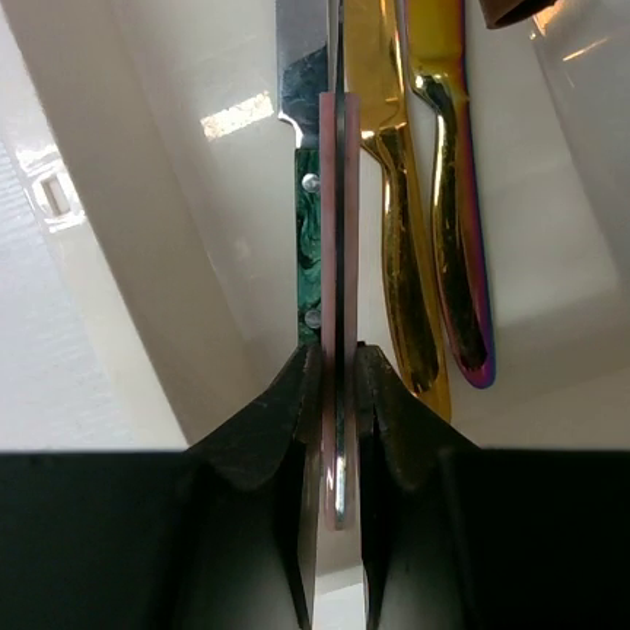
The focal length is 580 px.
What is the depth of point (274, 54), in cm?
20.1
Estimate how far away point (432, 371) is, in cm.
20.1
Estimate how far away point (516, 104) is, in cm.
19.3
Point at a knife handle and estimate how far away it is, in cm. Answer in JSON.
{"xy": [413, 323], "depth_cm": 19.9}
